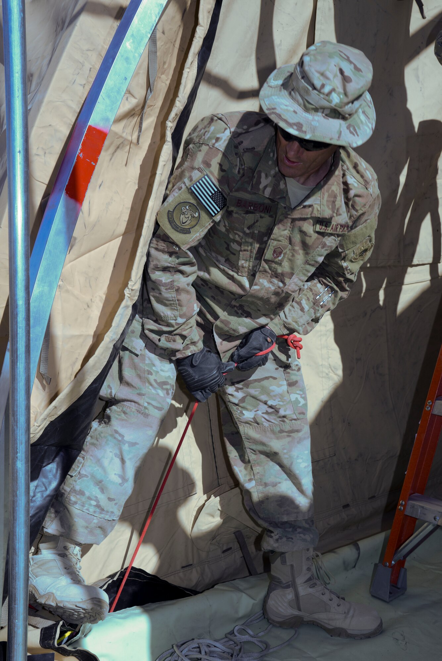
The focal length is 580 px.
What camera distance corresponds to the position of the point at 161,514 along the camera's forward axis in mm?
1987

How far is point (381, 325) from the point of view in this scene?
2.43m

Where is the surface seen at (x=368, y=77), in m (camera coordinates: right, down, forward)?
(0.34, -0.59, 1.36)

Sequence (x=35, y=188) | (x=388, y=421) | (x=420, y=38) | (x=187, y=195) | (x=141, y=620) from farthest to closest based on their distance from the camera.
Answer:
(x=388, y=421) > (x=420, y=38) > (x=141, y=620) > (x=187, y=195) > (x=35, y=188)

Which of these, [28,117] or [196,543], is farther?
[196,543]

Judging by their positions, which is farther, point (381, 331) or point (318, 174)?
point (381, 331)

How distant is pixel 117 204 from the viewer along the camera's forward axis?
1.31m

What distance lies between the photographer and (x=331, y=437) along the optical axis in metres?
2.37

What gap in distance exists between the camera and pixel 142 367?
1.63 m

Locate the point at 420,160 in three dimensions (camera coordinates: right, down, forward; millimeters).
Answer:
(779, -665, 2277)

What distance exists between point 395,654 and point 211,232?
146 cm

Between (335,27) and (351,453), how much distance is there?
161 cm

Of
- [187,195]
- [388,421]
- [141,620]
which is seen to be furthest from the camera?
[388,421]

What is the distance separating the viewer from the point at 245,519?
2.17m

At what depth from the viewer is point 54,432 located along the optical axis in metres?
1.34

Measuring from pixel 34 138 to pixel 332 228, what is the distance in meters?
0.80

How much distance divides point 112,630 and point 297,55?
1.83 metres

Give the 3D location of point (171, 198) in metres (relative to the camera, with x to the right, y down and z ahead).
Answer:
(-0.12, -0.32, 1.42)

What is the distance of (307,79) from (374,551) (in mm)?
1857

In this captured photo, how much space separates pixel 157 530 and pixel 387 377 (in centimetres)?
117

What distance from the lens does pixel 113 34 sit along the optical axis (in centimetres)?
119

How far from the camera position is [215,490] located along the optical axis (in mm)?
2104

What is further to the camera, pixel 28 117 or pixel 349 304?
pixel 349 304
